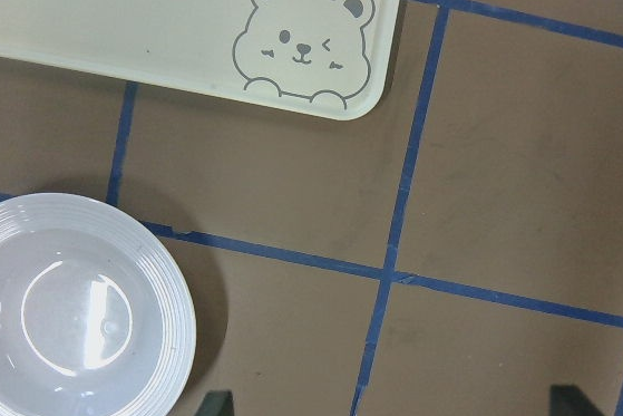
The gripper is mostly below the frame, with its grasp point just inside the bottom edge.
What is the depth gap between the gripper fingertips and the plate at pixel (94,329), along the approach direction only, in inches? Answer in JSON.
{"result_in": 11.1}

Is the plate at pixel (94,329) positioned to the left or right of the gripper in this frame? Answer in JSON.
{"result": "left"}

